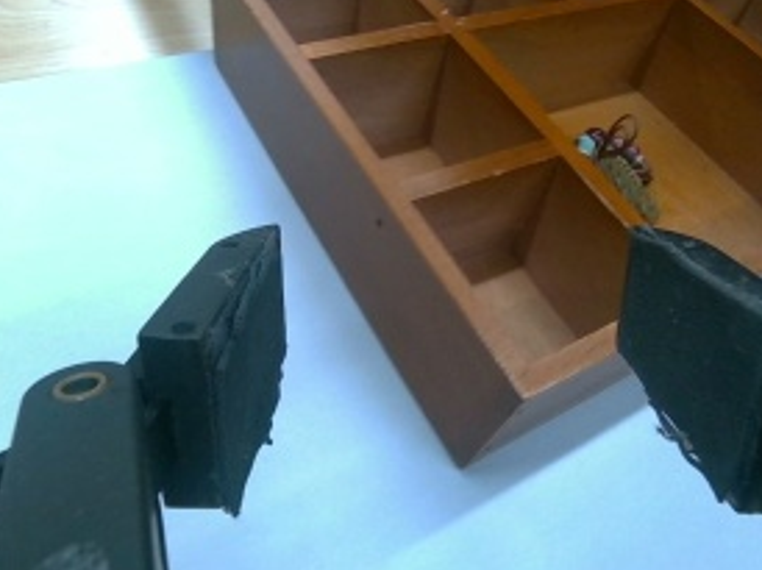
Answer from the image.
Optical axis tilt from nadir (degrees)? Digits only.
36
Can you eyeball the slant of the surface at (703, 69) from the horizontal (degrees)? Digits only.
90
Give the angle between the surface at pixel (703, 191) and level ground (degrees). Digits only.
1
